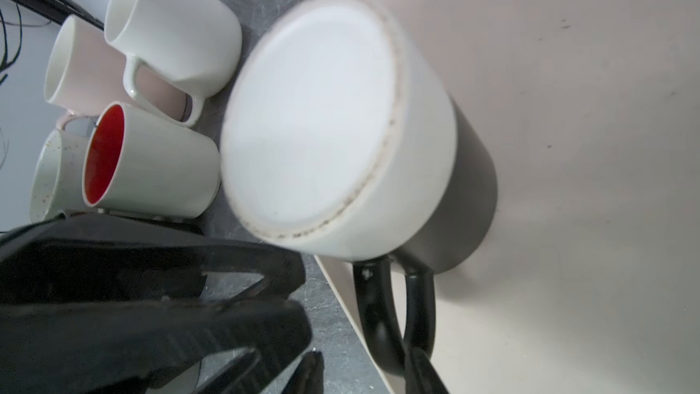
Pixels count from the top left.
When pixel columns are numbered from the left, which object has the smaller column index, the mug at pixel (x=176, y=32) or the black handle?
the mug
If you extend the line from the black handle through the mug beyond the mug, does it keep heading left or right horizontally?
left
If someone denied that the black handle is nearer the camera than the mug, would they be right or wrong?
wrong
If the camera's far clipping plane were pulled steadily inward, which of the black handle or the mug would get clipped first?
the mug
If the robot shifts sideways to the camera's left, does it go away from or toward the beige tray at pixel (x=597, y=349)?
away from
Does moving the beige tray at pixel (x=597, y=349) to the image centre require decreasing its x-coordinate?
yes
